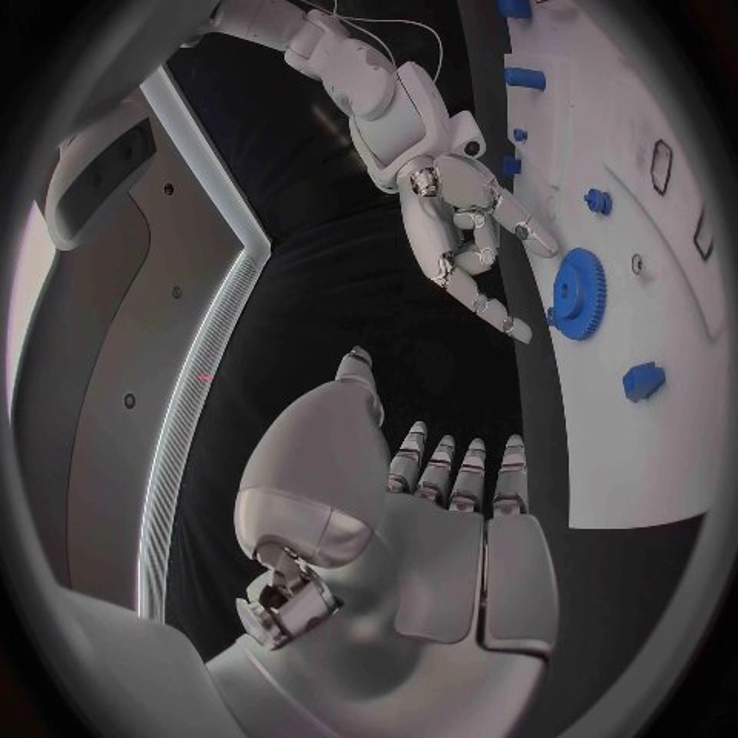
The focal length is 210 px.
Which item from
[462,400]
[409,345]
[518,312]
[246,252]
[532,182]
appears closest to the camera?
[532,182]

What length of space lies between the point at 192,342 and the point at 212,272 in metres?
0.349

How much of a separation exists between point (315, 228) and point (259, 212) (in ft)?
1.319

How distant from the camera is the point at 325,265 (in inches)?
37.20

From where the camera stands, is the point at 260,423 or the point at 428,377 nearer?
the point at 428,377

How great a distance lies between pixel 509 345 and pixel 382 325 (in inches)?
15.70

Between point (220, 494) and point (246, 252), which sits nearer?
point (220, 494)

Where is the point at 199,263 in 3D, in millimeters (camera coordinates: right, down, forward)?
(-996, -491, 904)

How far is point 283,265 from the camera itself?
1106 mm

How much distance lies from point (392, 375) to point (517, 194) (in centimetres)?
47.3

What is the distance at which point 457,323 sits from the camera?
59.8 cm

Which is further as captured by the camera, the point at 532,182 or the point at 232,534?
the point at 232,534

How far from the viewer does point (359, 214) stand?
1.018m

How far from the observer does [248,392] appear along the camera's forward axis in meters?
0.821

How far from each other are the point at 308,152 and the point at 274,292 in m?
0.610

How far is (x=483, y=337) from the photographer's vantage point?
21.75 inches

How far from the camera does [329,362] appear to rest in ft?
2.353

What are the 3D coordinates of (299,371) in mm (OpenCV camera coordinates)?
(-274, 2, 756)

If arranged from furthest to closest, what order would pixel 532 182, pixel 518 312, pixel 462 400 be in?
1. pixel 462 400
2. pixel 518 312
3. pixel 532 182

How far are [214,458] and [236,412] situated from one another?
0.691ft

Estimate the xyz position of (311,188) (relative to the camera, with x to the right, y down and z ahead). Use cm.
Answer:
(-33.1, -78.6, 94.7)

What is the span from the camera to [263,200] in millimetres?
1012

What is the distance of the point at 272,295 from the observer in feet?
3.358
